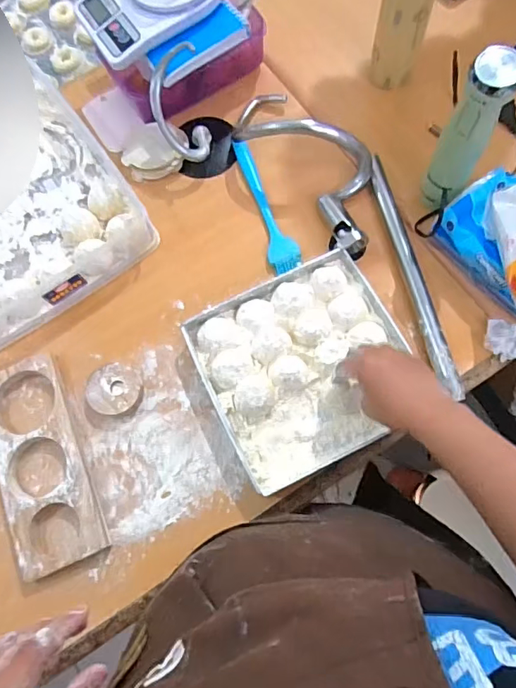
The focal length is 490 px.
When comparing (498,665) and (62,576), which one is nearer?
(498,665)

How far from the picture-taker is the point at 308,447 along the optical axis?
0.57m

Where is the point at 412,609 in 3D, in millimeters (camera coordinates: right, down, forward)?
(60, 102, 189)

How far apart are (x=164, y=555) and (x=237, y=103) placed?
621 millimetres

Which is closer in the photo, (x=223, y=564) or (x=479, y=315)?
(x=223, y=564)

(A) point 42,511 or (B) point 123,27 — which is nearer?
(A) point 42,511

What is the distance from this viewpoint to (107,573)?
546 mm

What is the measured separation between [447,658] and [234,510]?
0.41 meters

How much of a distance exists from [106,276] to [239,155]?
25.3cm

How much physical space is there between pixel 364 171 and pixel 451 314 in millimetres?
218

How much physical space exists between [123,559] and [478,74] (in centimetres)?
62.2

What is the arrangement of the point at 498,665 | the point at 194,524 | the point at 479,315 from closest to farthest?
the point at 498,665 < the point at 194,524 < the point at 479,315

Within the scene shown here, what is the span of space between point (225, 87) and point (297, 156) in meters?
0.16

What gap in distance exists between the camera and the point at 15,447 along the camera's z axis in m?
0.58

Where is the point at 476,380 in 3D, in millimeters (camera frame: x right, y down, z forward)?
(263, 44, 592)

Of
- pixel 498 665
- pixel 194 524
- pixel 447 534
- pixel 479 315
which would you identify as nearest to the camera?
pixel 498 665

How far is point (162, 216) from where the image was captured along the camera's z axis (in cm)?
68.2

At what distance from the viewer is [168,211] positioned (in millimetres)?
687

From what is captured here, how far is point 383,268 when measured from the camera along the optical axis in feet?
2.11

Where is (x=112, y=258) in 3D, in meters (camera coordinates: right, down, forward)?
(-0.192, -0.113, 0.650)

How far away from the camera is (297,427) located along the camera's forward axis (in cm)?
57.8

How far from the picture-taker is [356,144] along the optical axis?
0.64 metres

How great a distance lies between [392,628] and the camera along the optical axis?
183 millimetres
